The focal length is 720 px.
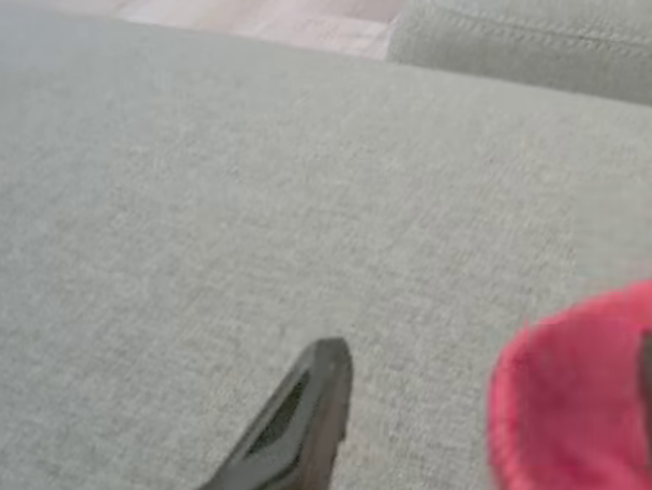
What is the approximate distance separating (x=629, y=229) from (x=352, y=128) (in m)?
0.113

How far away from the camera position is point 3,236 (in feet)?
0.829

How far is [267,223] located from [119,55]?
148 millimetres

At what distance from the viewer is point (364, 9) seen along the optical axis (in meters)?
1.256

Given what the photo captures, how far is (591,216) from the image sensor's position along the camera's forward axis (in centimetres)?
22.1

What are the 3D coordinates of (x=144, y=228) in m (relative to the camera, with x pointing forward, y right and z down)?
(0.245, -0.055, -0.005)

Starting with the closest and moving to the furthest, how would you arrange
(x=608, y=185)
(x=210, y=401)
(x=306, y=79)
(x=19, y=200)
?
(x=210, y=401) < (x=608, y=185) < (x=19, y=200) < (x=306, y=79)

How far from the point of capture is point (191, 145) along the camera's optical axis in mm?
284

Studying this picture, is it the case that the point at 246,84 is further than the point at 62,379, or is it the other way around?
the point at 246,84

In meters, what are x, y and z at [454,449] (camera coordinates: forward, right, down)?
(0.163, 0.029, 0.047)

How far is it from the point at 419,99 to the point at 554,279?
11.6 cm

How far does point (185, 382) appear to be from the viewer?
0.630ft

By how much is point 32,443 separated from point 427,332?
98 millimetres

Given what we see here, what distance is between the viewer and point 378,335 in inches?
7.64

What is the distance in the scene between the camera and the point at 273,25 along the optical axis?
1.231m

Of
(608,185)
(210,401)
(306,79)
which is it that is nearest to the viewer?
(210,401)

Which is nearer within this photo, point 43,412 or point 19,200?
point 43,412

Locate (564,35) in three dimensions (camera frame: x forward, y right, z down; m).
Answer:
(0.426, 0.142, -0.126)

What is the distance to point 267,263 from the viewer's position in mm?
224

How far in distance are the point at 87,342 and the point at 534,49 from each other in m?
0.327

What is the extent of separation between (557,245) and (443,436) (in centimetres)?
7.7

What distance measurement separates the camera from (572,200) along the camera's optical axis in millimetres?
229

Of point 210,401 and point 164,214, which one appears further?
point 164,214
